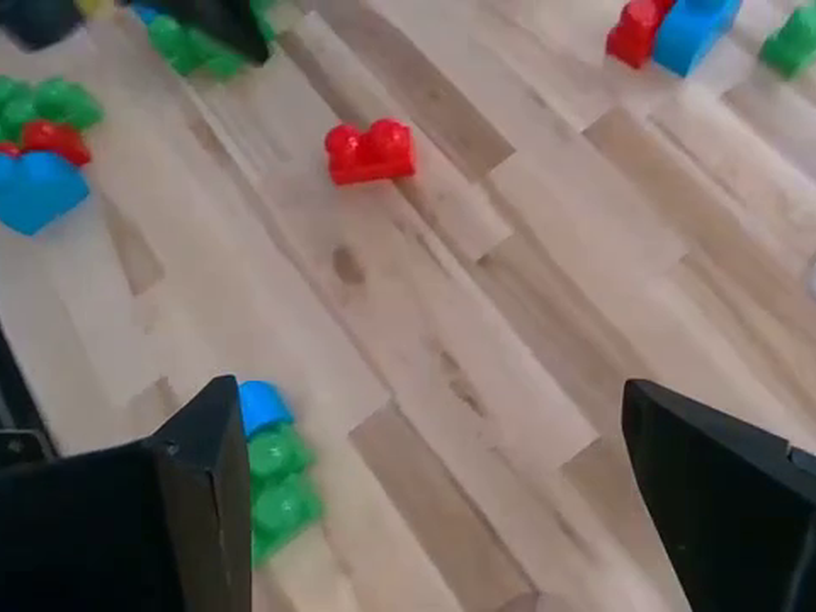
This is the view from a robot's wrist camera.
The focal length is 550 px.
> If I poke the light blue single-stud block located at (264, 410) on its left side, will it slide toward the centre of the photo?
Yes.
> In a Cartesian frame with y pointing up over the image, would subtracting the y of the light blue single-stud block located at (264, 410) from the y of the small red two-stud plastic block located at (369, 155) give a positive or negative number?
Positive.
